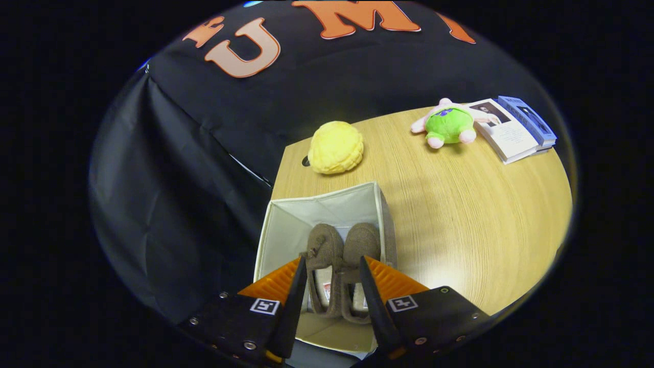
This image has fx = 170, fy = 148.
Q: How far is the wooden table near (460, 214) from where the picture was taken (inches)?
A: ~10.7 inches
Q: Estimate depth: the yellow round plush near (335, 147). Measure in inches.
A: ~15.3 inches
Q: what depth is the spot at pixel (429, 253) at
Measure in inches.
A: ~10.4 inches
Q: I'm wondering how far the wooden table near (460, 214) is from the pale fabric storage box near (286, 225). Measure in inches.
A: ~13.5 inches
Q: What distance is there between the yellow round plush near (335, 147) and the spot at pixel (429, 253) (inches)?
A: ~13.3 inches
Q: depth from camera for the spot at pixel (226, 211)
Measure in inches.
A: ~27.0 inches
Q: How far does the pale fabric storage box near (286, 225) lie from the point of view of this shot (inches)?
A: ~10.6 inches
